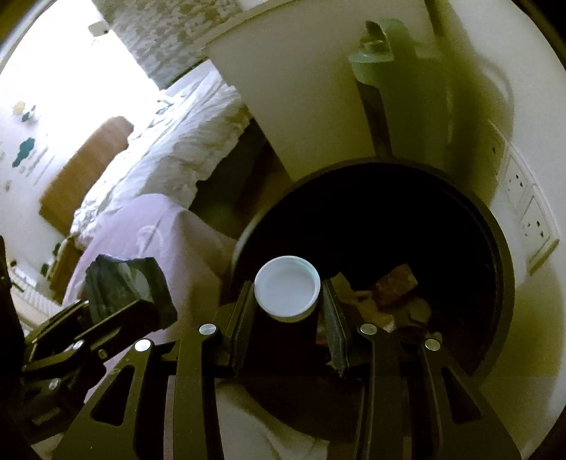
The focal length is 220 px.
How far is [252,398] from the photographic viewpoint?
0.481 feet

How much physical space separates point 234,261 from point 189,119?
100.8 centimetres

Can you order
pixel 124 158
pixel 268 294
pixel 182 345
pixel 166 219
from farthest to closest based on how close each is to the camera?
1. pixel 124 158
2. pixel 166 219
3. pixel 268 294
4. pixel 182 345

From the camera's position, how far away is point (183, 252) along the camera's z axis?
0.645ft

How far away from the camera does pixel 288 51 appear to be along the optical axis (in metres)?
0.389

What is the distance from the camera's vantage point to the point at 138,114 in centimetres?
198.5

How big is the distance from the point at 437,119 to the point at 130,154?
2411mm

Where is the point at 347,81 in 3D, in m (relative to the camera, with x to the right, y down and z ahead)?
(0.154, -0.379, 0.424)

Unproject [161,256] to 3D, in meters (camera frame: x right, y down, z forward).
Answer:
(-0.126, 0.021, 0.197)

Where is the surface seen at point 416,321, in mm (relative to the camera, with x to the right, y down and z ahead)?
(238, 154, 320)

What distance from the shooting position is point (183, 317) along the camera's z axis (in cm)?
15.2

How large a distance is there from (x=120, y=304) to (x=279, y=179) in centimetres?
100.9

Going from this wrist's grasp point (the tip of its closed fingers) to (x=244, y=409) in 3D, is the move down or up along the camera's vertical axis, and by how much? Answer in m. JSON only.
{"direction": "down", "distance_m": 0.113}

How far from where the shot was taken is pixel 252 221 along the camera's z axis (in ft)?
0.838

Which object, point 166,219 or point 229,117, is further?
point 229,117

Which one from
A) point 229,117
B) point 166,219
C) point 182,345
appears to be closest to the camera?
point 182,345

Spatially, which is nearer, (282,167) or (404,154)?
(404,154)

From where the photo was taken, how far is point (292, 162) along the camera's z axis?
2.422 ft

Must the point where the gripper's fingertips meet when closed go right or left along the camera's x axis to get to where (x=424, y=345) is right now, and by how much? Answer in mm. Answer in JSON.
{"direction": "right", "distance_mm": 54}

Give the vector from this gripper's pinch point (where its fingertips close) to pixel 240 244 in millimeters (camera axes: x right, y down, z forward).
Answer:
(-50, -27, 111)

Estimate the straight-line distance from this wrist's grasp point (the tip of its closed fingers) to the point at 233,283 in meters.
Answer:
0.104

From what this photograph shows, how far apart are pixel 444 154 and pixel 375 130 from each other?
0.168 metres

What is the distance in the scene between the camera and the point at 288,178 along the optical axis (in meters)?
1.029

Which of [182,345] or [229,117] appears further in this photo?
[229,117]

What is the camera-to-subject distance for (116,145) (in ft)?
6.256

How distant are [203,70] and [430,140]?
1978 mm

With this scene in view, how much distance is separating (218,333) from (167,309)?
4.2cm
